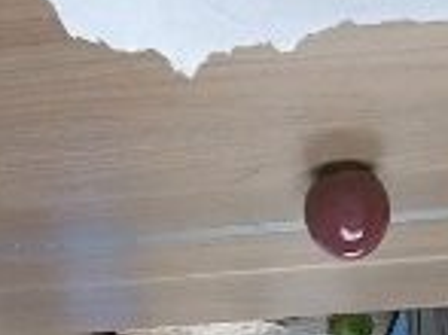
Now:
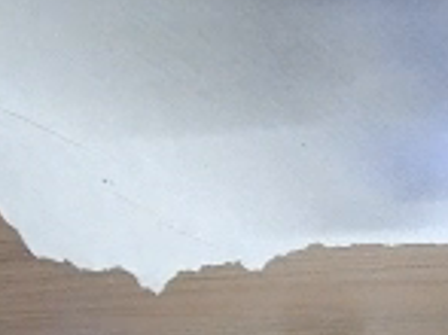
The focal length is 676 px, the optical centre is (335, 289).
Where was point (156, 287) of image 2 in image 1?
[188, 72]
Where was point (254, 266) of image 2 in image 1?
[285, 47]
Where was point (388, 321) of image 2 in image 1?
[412, 112]
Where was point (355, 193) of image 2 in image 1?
out of view
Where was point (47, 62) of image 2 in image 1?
out of view
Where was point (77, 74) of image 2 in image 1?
out of view
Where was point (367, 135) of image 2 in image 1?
out of view
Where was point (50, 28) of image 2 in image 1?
out of view
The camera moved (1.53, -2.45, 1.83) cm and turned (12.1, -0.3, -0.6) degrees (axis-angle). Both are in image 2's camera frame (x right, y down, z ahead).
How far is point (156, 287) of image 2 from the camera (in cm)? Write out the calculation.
Match in image 1: (188, 72)
Lens distortion: small, but non-square pixels can throw off triangulation
Depth by eye: about 30.6 cm
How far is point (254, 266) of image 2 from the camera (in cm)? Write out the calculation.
Match in image 1: (285, 47)
Lens distortion: small, but non-square pixels can throw off triangulation
Depth by eye: about 29.3 cm
